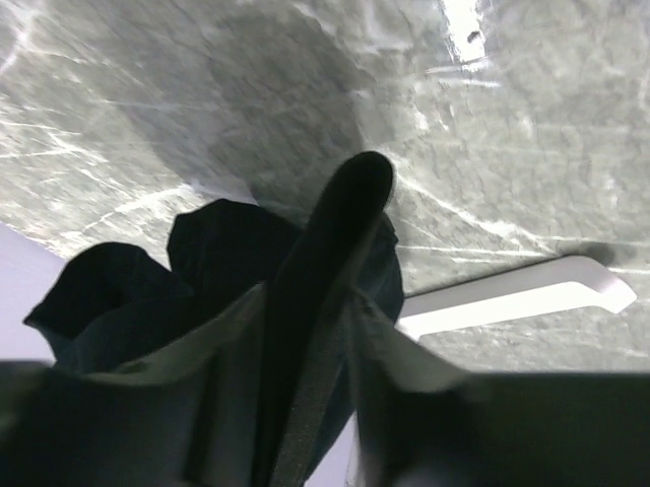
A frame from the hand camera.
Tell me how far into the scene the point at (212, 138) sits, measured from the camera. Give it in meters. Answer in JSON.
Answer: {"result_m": 0.225}
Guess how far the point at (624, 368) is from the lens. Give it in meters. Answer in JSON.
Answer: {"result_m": 0.376}
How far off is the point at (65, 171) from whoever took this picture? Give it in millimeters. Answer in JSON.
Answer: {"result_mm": 286}
